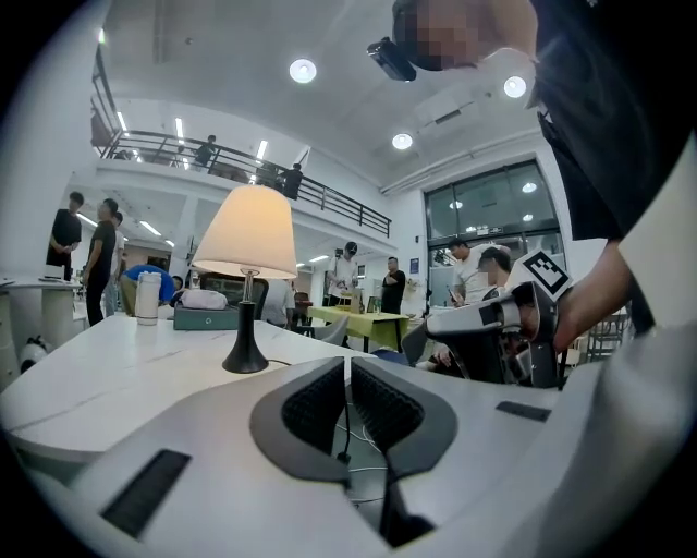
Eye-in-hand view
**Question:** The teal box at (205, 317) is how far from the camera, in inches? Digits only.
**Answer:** 17.9

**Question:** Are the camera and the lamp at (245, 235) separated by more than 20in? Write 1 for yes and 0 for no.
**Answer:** 0

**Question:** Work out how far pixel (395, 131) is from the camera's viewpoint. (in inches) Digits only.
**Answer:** 135.9

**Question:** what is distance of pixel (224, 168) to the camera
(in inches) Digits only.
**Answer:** 99.0

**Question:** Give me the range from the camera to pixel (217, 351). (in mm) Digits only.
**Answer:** 318

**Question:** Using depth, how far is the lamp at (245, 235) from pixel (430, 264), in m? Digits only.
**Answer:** 5.160

